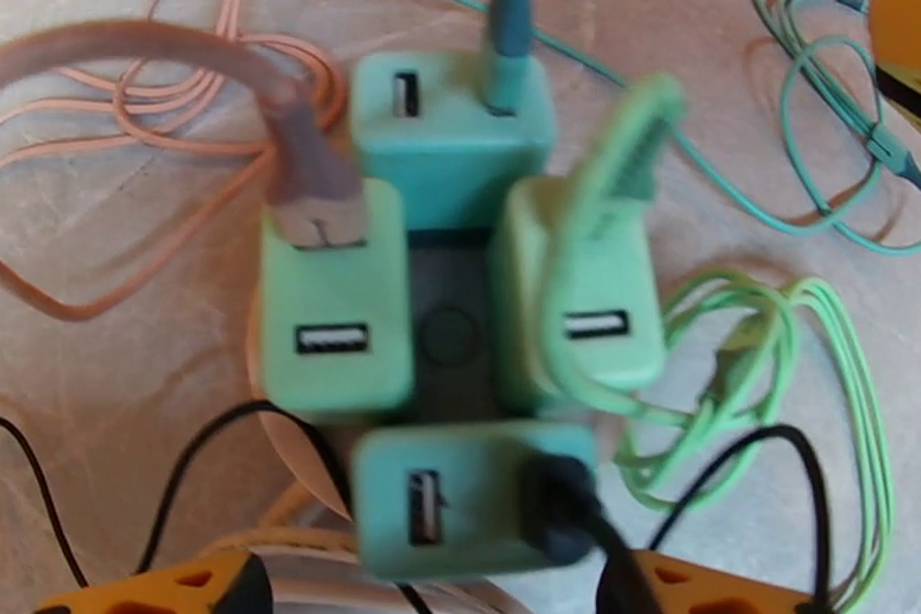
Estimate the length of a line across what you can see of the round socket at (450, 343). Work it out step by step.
True span ~ 1.3 cm
Edge pixels: (450, 306), (450, 367)
Apparent span = 367 - 306 = 61 px
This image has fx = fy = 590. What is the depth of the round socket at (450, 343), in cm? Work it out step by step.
Depth = focal length * true span / apparent span = 590 * 1.3 / 61 = 12.6 cm
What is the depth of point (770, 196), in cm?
19.0
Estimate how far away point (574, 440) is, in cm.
9.1
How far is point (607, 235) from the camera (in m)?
0.101
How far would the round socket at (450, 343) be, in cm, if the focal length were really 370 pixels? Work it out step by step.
Depth = focal length * true span / apparent span = 370 * 1.3 / 61 = 7.9 cm
